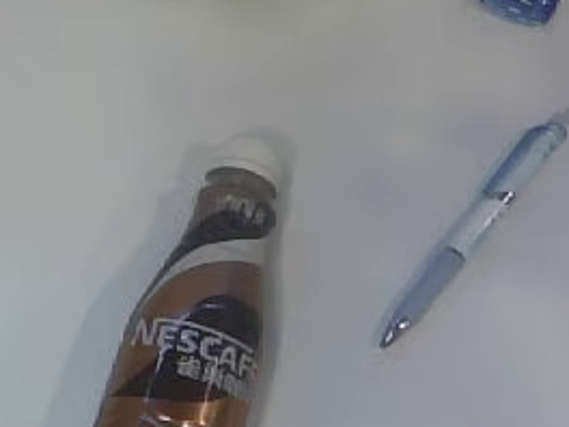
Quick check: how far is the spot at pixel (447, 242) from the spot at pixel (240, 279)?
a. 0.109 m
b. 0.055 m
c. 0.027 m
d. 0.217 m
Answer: a.
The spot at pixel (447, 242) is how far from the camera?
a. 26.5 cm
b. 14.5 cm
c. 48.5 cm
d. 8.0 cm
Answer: c.
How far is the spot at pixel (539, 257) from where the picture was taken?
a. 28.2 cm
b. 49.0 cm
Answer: b.
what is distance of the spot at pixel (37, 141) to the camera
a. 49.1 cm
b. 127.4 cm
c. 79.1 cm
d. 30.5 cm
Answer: a.
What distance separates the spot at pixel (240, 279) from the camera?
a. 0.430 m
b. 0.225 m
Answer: a.
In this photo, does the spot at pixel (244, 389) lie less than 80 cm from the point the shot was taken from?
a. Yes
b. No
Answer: a.
